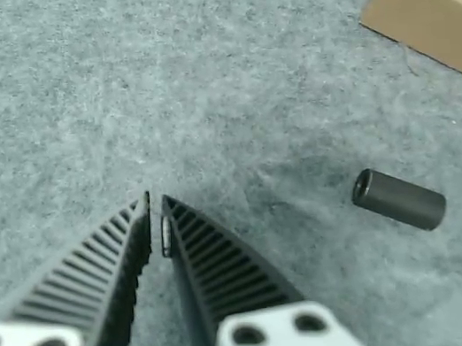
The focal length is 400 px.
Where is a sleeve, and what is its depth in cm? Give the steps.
Location: (399, 198)
Edge pixels: (392, 218), (405, 181)
Apparent size = √((405 - 392)² + (218 - 181)²) = 39 px
Actual size ≈ 1.7 cm
Distance from the camera = focal length · actual size / apparent size = 400 · 1.7 / 39 = 17.4 cm
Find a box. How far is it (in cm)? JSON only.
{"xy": [435, 5], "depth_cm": 19.0}
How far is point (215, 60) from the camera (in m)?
0.20
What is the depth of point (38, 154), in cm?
17.9
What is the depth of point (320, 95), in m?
0.20
